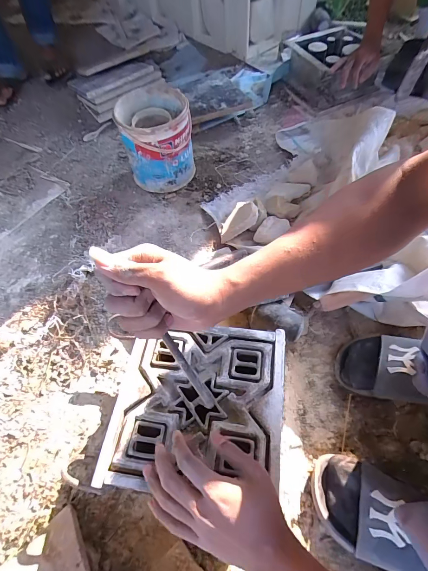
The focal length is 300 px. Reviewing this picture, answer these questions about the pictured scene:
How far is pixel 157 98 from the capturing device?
0.746 meters

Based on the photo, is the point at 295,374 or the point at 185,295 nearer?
the point at 185,295

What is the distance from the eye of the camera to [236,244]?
2.280 ft

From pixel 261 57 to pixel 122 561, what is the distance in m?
1.428

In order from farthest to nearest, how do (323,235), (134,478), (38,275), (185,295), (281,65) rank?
(281,65) > (38,275) > (134,478) > (323,235) > (185,295)

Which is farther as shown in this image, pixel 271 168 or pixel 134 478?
pixel 271 168

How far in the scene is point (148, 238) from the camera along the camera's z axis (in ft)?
2.429

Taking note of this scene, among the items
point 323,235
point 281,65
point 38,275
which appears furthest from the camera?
point 281,65

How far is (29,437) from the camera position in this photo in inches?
20.65

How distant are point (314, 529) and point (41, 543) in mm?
400

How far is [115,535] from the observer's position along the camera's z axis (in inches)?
17.60

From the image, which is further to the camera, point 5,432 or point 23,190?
point 23,190

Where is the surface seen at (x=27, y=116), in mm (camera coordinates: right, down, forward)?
(-655, -595, 1044)

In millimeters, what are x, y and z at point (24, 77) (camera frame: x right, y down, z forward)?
(-701, -772, 1102)

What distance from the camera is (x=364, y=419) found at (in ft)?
1.670

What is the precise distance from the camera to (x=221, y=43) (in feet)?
3.569

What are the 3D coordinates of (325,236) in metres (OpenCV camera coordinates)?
(0.112, -0.049, 0.300)

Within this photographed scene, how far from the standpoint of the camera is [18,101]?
1084mm

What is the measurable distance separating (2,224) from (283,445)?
86.5 centimetres

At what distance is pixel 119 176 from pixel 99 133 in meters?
0.209

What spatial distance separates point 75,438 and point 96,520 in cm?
12.6

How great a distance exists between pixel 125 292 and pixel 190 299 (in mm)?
58

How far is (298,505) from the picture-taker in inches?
17.84
